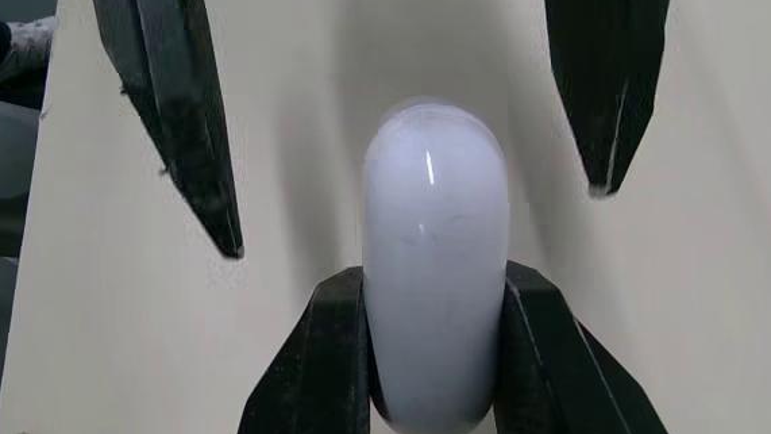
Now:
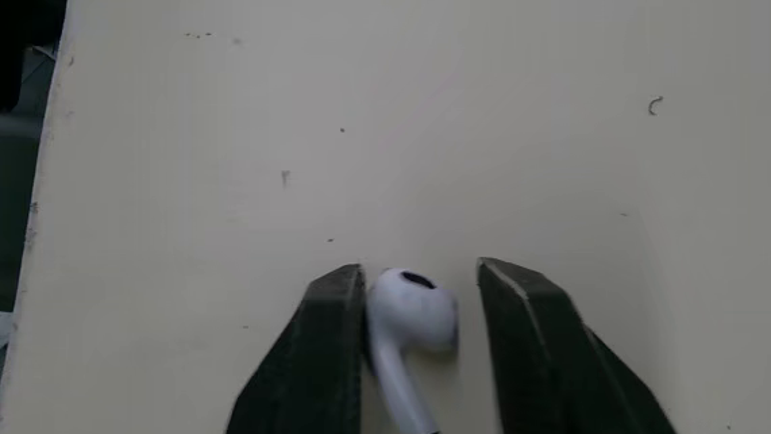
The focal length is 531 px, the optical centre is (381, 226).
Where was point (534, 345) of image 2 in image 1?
on the gripper
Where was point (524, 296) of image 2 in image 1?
on the gripper
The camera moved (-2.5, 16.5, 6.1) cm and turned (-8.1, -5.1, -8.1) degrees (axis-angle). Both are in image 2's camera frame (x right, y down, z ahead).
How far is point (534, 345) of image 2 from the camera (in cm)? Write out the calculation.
Same point in image 1: it moves with the camera, so can't triangulate
Estimated depth: about 7.1 cm
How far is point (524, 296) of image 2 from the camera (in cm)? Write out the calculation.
Same point in image 1: it moves with the camera, so can't triangulate
Estimated depth: about 7.7 cm
